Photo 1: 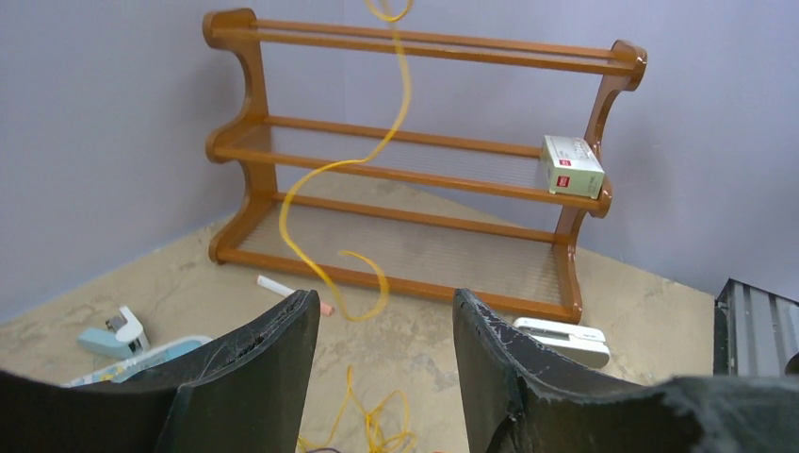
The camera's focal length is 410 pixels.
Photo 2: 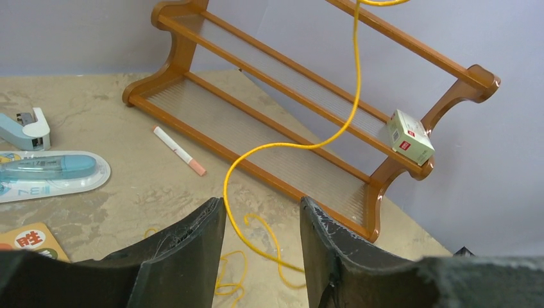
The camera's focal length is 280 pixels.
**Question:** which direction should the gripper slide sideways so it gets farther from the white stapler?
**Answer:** Right.

